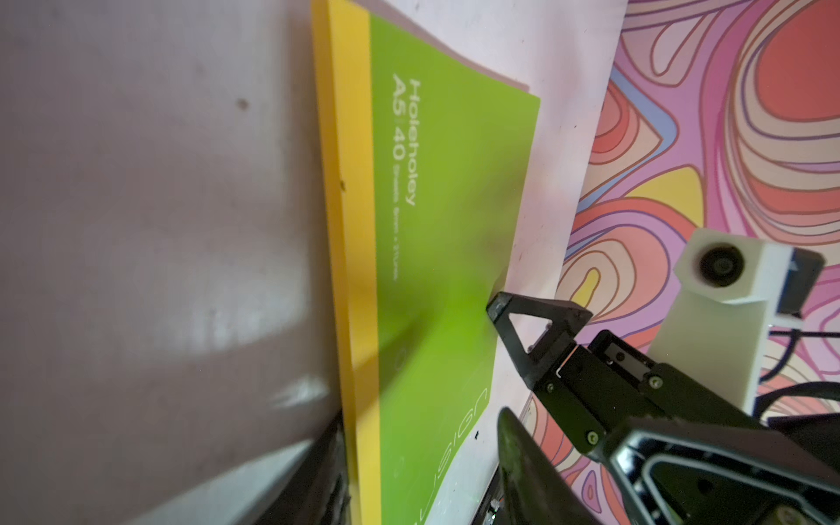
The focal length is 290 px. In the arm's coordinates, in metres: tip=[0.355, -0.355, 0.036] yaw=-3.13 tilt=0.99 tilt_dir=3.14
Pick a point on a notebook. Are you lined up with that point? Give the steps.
Notebook: at (432, 228)
Where the gripper would land if lowered straight down: (383, 398)
Error right in the image ≈ 0.032 m
Error up in the image ≈ 0.050 m
Image right, in the arm's axes = (cos(yaw), sin(yaw)) = (cos(-3.13), sin(-3.13)) = (-1.000, -0.012)
Image up, in the arm's axes = (-sin(yaw), cos(yaw)) = (0.012, -1.000)
Move = error right * image right + error up * image up = 0.032 * (-1.000, -0.012) + 0.050 * (0.012, -1.000) = (-0.031, -0.050) m
Goal = tip + move = (0.355, -0.355) + (-0.031, -0.050) = (0.324, -0.405) m
Length of the move = sqrt((-0.031)^2 + (-0.050)^2) = 0.059 m
Lined up (within 0.02 m)? 0.059 >= 0.02, so no
